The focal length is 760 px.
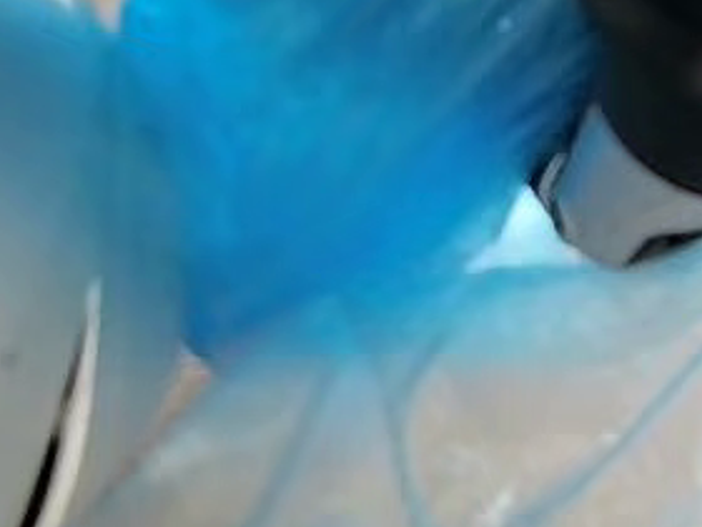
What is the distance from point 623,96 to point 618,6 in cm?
1.1

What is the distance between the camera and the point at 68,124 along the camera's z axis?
0.08 m

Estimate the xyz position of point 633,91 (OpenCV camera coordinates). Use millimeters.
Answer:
(26, -16, 65)

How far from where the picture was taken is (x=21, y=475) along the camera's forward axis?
0.09m

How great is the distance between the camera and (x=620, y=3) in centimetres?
5.8

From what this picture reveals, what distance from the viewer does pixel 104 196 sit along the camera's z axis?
0.284 feet

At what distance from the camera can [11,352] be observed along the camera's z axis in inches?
3.13

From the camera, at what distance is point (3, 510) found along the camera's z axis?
0.276 feet

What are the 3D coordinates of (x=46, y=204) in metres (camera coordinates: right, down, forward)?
(-0.028, -0.006, 0.080)

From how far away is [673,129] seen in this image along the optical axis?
0.07 meters

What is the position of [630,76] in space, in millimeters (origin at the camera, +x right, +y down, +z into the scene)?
(25, -17, 64)

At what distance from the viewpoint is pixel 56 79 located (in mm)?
81

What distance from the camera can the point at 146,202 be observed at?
93 millimetres

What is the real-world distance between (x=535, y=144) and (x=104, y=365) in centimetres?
5.4
